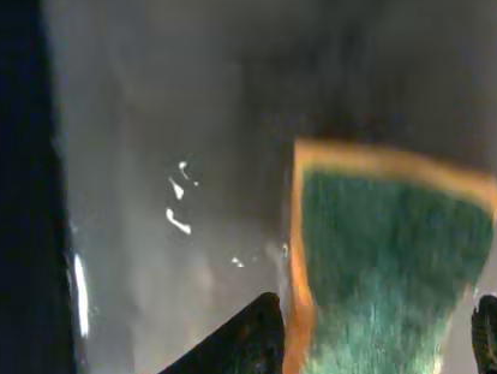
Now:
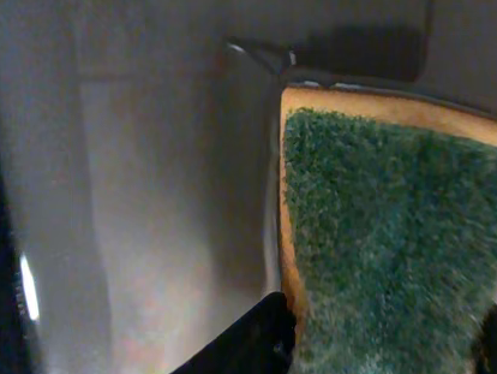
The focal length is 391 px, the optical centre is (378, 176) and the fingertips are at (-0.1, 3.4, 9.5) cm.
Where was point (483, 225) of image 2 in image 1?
[446, 253]
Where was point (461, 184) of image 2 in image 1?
[431, 223]
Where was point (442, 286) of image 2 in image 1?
[417, 300]
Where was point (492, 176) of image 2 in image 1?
[453, 215]
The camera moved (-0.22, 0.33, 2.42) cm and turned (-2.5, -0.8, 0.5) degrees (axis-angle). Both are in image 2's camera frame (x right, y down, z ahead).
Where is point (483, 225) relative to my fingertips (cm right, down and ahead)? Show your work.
Same point in image 1: (446, 253)
Lens distortion: small
Corrected for the turn = (446, 253) rotated by (2.5, 0.8, -0.5) degrees = (452, 235)
Disparity in x = 452 − 483 = -31 px
Pixels from centre = 452 − 378 = 74 px
Depth = (focal length × move right − pixels from centre × move ahead) / disparity = (391 × (-0.22) − 74 × 2.42) / (-31) = (-86.02 − 179.08) / (-31) = -265.1 / (-31) = 8.6 cm
Right of the camera = (x − centre x) × depth / focal length = (483 − 378) × 8.6 / 391 = 2.3 cm
Down from the camera = (y − centre y) × depth / focal length = (225 − 176) × 8.6 / 391 = 1.1 cm
From the fingertips = (right, down, depth) − fingertips = (2.3, 1.1, 8.6) − (-0.1, 3.4, 9.5) = (2.4, -2.3, -0.9) cm
Is that point where the fingertips would close? no
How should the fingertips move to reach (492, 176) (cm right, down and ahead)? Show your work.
Same point in image 1: (453, 215)
Lens distortion: small
Corrected for the turn = (453, 215) rotated by (2.5, 0.8, -0.5) degrees = (459, 197)
Disparity in x = 459 − 492 = -33 px
Pixels from centre = 459 − 378 = 81 px
Depth = (focal length × move right − pixels from centre × move ahead) / disparity = (391 × (-0.22) − 81 × 2.42) / (-33) = (-86.02 − 196.02) / (-33) = -282.04 / (-33) = 8.5 cm
Right of the camera = (x − centre x) × depth / focal length = (492 − 378) × 8.5 / 391 = 2.5 cm
Down from the camera = (y − centre y) × depth / focal length = (176 − 176) × 8.5 / 391 = 0.0 cm
From the fingertips = (right, down, depth) − fingertips = (2.5, 0.0, 8.5) − (-0.1, 3.4, 9.5) = (2.6, -3.4, -1.0) cm
Is that point where the fingertips would close? no
